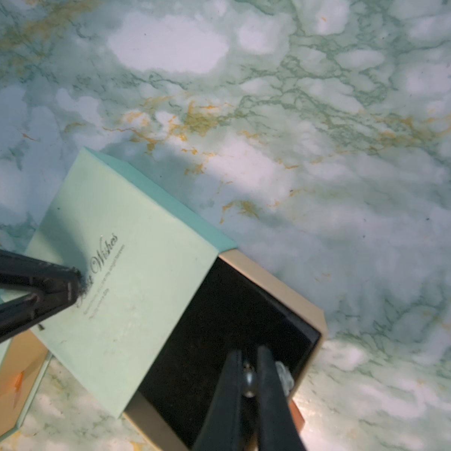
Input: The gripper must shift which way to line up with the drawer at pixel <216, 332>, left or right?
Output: left
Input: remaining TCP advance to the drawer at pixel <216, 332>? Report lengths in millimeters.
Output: 17mm
